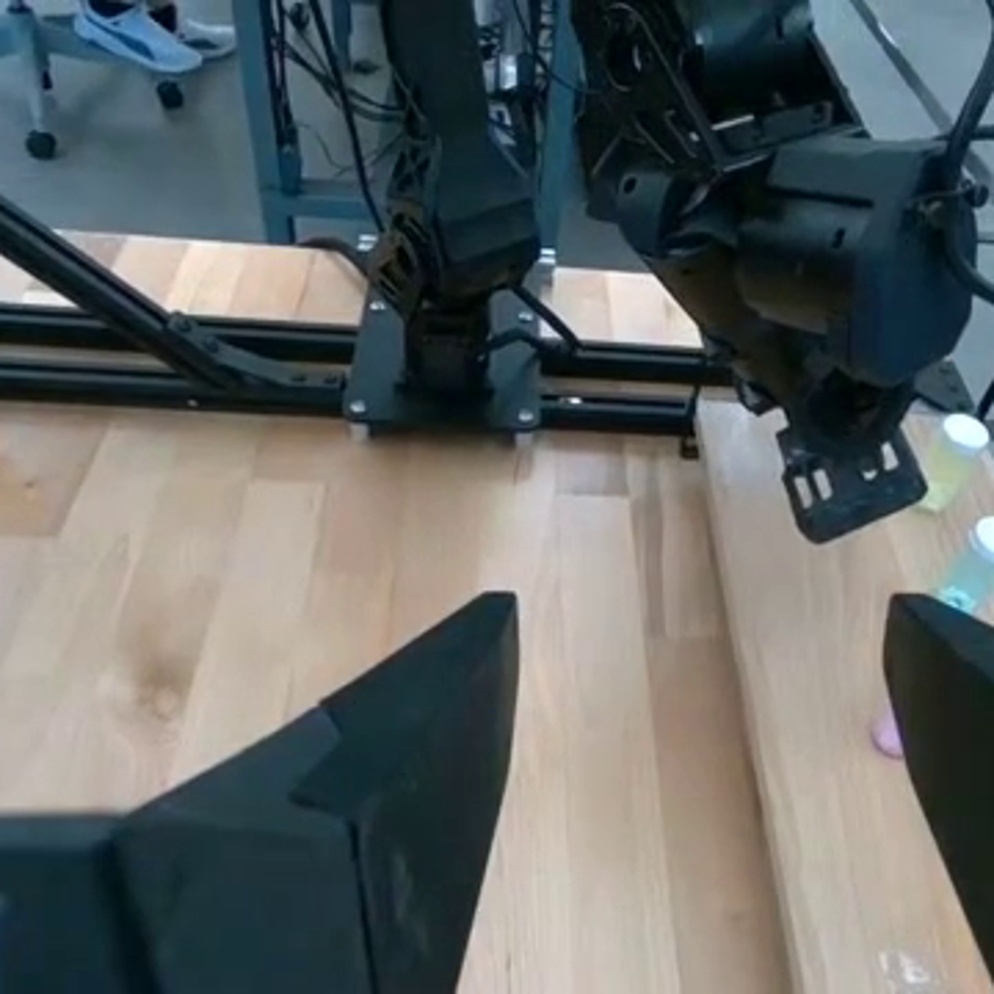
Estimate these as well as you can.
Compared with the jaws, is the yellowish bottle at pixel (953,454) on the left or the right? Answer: right
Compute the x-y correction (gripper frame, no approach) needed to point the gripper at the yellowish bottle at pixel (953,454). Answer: right by 182 mm; down by 105 mm
